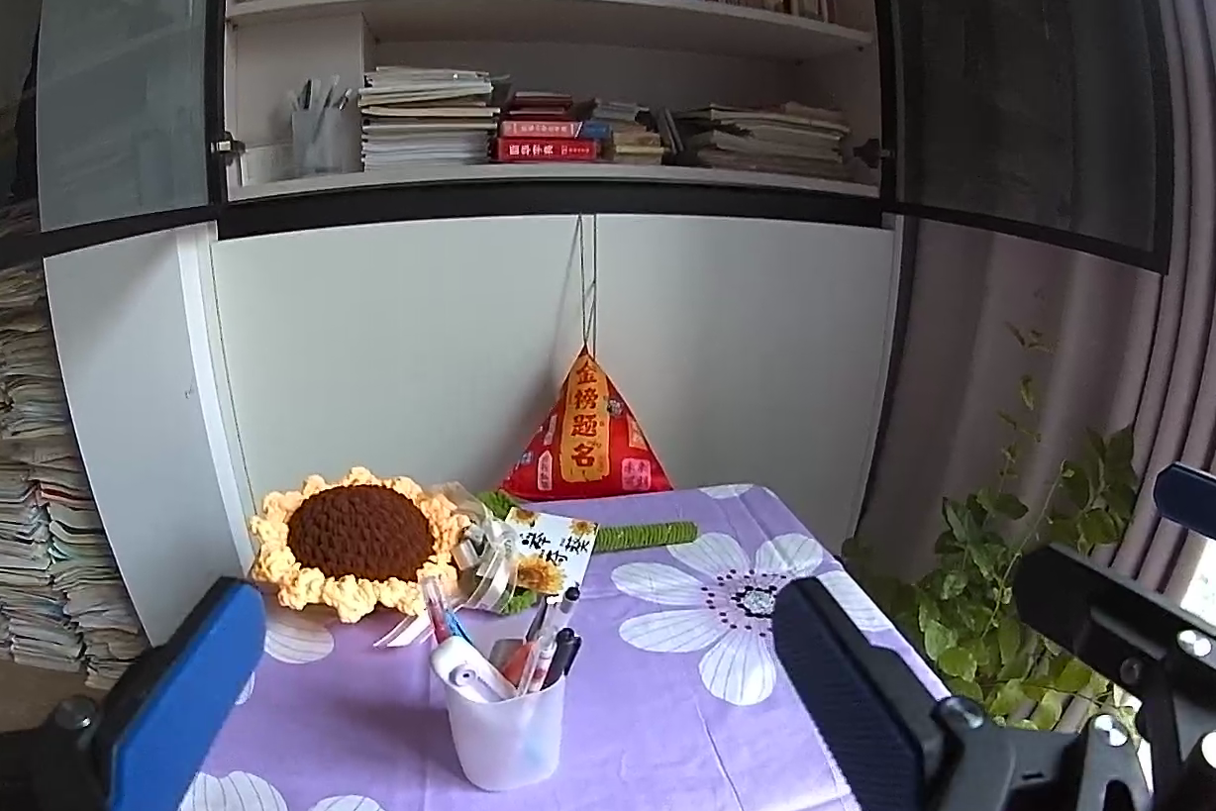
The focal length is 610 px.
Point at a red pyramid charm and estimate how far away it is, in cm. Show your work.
Position in the image: (588, 447)
Edges: (546, 420), (666, 490)
Size in pixels = √((666 - 546)² + (490 - 420)²) = 139 px
Real size ≈ 17.8 cm
Depth = focal length · real size / size in pixels = 610 · 17.8 / 139 = 78.1 cm
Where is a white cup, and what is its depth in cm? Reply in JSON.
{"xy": [505, 723], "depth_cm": 31.1}
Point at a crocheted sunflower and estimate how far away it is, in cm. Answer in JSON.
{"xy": [354, 540], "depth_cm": 49.6}
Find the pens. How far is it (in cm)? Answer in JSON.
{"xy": [547, 644], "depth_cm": 29.5}
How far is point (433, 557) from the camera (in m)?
0.529
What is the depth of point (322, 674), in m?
0.430
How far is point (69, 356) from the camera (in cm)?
67.7
